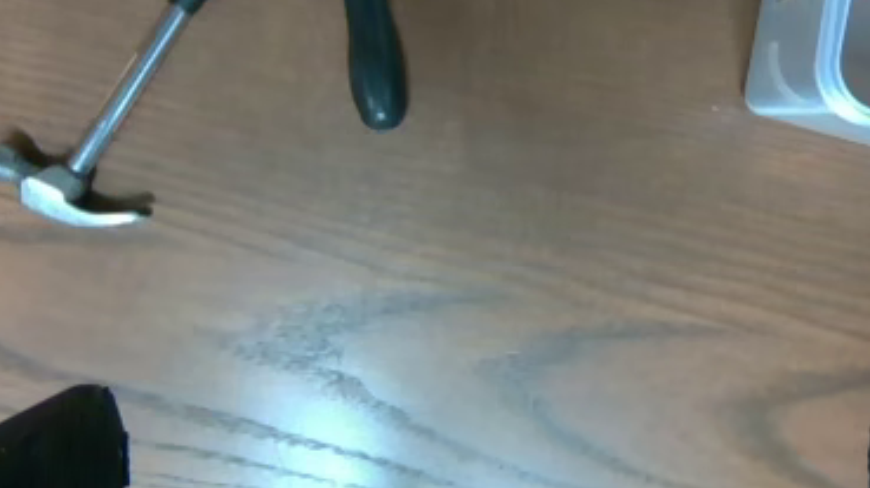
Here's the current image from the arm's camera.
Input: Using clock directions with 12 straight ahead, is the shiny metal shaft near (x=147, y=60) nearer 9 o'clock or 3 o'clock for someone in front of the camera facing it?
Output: 3 o'clock.
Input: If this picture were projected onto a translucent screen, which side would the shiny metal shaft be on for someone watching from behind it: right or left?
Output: Right.
